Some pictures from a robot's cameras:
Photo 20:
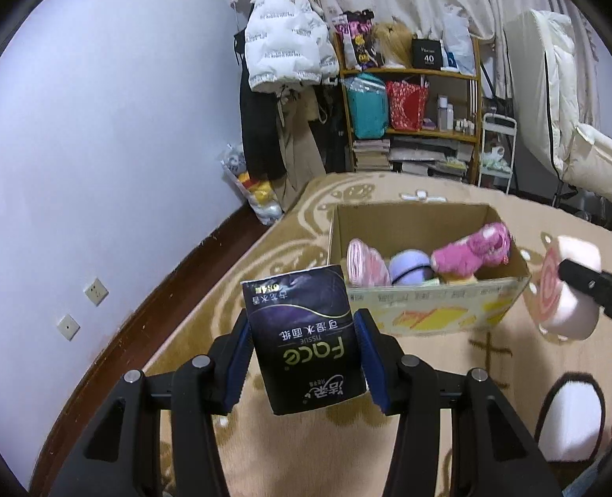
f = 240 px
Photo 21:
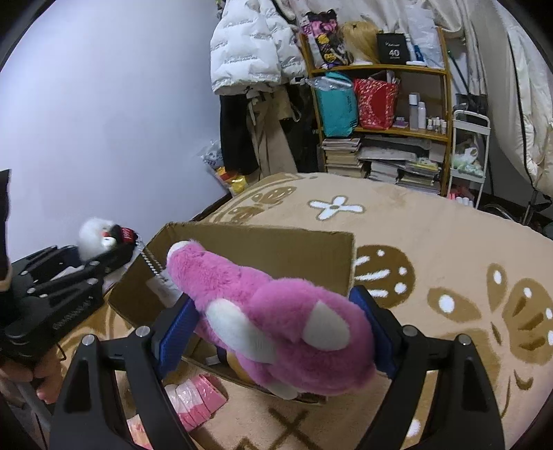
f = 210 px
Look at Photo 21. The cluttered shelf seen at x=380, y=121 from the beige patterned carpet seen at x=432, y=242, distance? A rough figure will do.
Best guess: 0.81 metres.
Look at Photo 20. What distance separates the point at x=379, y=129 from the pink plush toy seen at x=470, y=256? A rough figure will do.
1.03 metres
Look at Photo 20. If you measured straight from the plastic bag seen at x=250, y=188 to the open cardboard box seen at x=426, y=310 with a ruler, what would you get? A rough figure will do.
1.13 metres or so.
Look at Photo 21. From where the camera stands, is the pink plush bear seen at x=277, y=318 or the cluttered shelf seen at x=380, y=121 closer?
It looks like the pink plush bear is nearer.
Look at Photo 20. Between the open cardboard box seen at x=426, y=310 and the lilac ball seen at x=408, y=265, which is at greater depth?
The lilac ball is deeper.
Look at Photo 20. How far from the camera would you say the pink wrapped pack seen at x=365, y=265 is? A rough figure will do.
Around 0.22 metres.
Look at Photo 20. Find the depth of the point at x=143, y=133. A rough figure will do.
Looks like 0.76 metres.
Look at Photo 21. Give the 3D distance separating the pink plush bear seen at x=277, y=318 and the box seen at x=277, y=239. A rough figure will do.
It comes to 0.15 metres.
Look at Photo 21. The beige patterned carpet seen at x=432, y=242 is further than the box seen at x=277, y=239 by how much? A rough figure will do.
Around 0.06 metres, I think.
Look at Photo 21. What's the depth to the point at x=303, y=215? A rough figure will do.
Approximately 0.41 metres.
